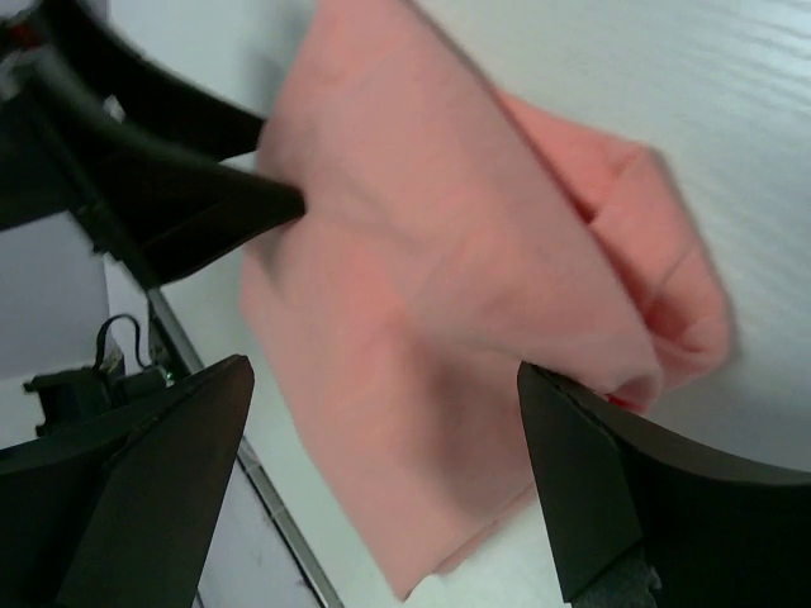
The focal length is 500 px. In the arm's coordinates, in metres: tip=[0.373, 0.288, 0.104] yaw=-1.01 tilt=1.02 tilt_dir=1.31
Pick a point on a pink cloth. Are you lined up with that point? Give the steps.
Pink cloth: pixel (483, 233)
Going straight down, the gripper lands at: (484, 339)
Error right in the image ≈ -0.002 m
Error up in the image ≈ 0.038 m
Image right, in the arm's axes = (cos(yaw), sin(yaw)) = (cos(-1.01), sin(-1.01)) = (0.532, -0.847)
Image up, in the arm's axes = (-sin(yaw), cos(yaw)) = (0.847, 0.532)
Move = error right × image right + error up × image up = -0.002 × (0.532, -0.847) + 0.038 × (0.847, 0.532) = (0.031, 0.022) m
Target = tip + move = (0.373, 0.288) + (0.031, 0.022) = (0.404, 0.310) m
Length of the move = √(0.031² + 0.022²) = 0.038 m
Lined up (within 0.02 m)? 0.038 ≥ 0.02, so no
